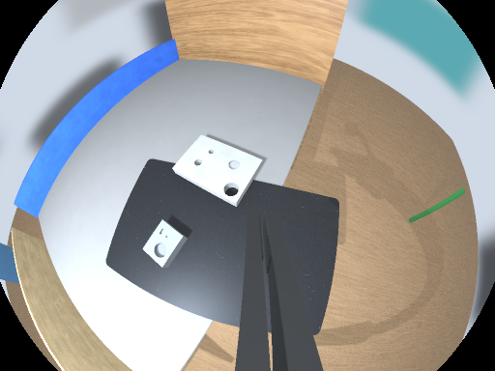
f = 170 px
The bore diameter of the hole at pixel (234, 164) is 2.5 cm.
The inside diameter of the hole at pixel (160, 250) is 2.9 cm.
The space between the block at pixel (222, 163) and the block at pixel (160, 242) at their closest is 10.6 cm.
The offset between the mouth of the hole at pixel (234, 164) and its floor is 0.7 cm.
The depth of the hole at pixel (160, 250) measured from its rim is 1.0 cm.
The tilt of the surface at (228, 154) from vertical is 90 degrees.
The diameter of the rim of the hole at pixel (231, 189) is 3.1 cm.
